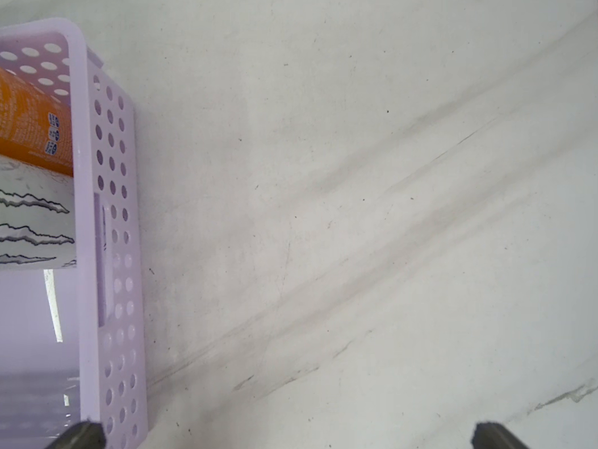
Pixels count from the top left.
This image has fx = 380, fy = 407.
Seen from the camera, point x=20, y=31 lies at a depth of 0.22 meters.
By my estimate, point x=569, y=420 is 0.25 meters from the camera.
The distance from point x=44, y=67 to point x=167, y=277 is 0.15 meters.
Looking through the camera, point x=167, y=277 is about 0.28 meters away.
